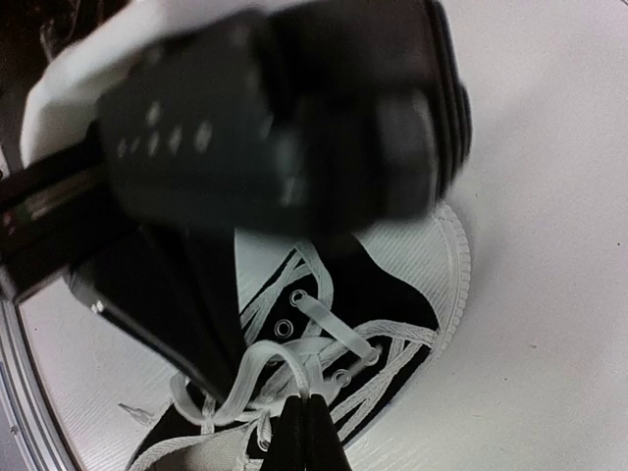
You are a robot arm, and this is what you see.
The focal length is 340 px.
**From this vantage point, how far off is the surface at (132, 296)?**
8.4 centimetres

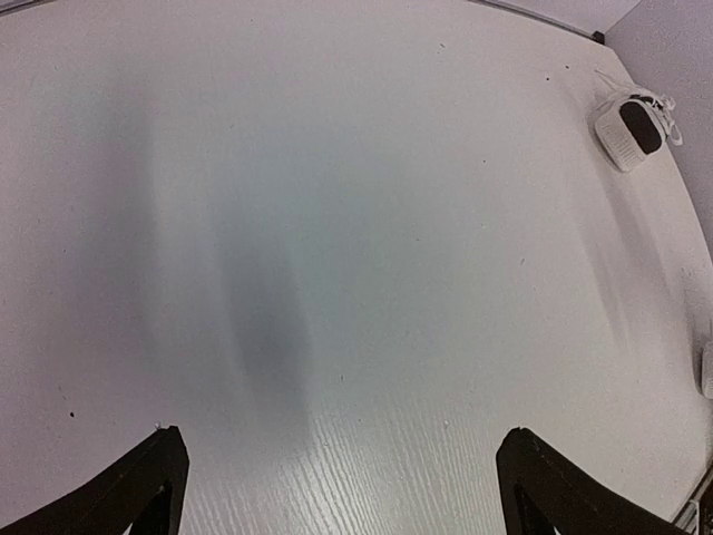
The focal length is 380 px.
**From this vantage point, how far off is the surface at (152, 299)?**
19.5 centimetres

